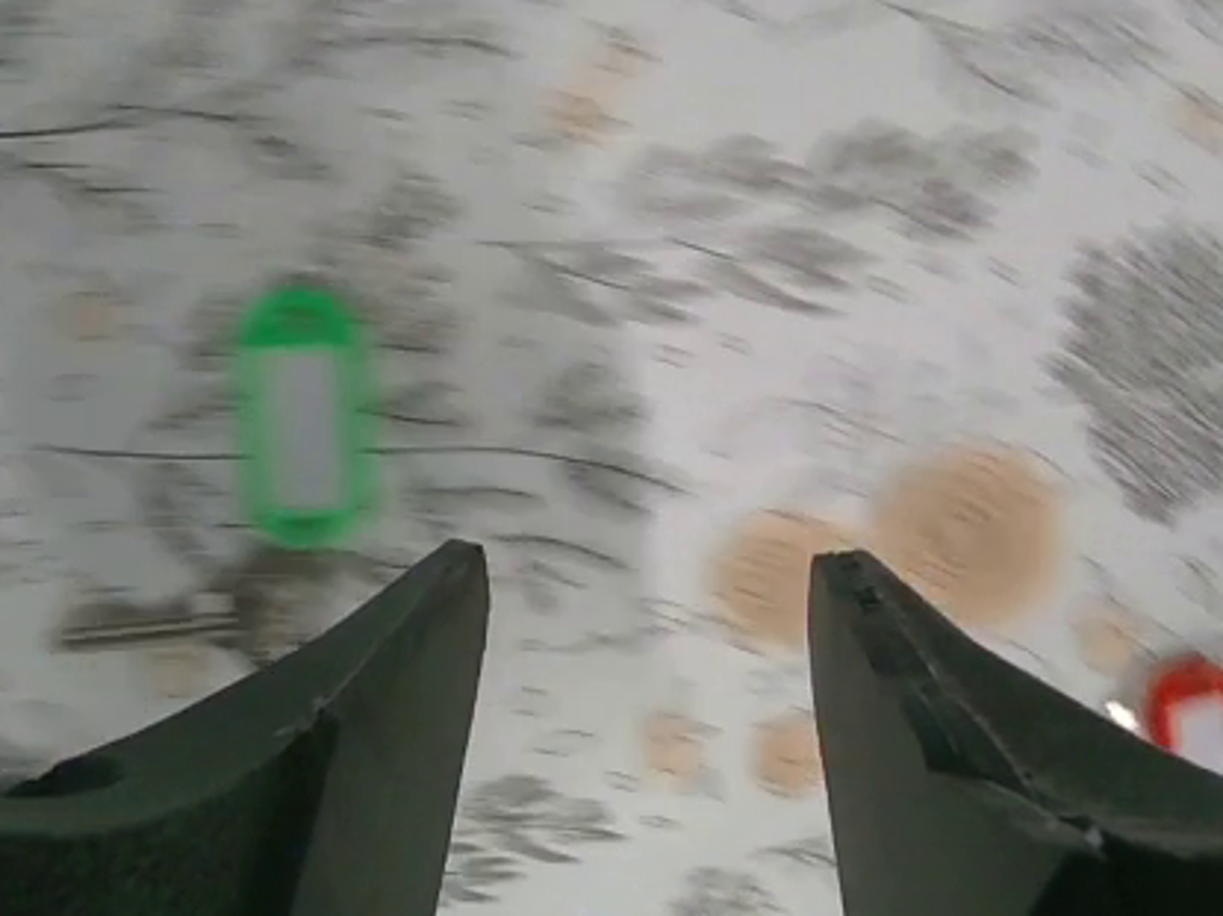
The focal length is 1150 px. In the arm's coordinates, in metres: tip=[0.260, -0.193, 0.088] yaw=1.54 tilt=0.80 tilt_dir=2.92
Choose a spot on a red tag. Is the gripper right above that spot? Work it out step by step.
Red tag: at (1197, 702)
Spot straight below the gripper: (569, 486)
Error right in the image ≈ 0.140 m
Error up in the image ≈ -0.052 m
Image right, in the arm's axes = (cos(yaw), sin(yaw)) = (cos(1.54), sin(1.54)) = (0.031, 1.000)
Image up, in the arm's axes = (-sin(yaw), cos(yaw)) = (-1.000, 0.031)
Move = error right × image right + error up × image up = 0.140 × (0.031, 1.000) + (-0.052) × (-1.000, 0.031) = (0.056, 0.138) m
New position = tip + move = (0.260, -0.193) + (0.056, 0.138) = (0.316, -0.055) m
Length of the move = √(0.056² + 0.138²) = 0.149 m
Lined up (within 0.02 m)? 0.149 ≥ 0.02, so no
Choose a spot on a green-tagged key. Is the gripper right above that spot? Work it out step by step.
Green-tagged key: at (305, 384)
Spot straight below the gripper: (569, 486)
Error right in the image ≈ -0.050 m
Error up in the image ≈ 0.020 m
Image right, in the arm's axes = (cos(yaw), sin(yaw)) = (cos(1.54), sin(1.54)) = (0.031, 1.000)
Image up, in the arm's axes = (-sin(yaw), cos(yaw)) = (-1.000, 0.031)
Move = error right × image right + error up × image up = -0.050 × (0.031, 1.000) + 0.020 × (-1.000, 0.031) = (-0.022, -0.049) m
New position = tip + move = (0.260, -0.193) + (-0.022, -0.049) = (0.238, -0.242) m
Length of the move = √((-0.022)² + (-0.049)²) = 0.054 m
Lined up (within 0.02 m)? 0.054 ≥ 0.02, so no
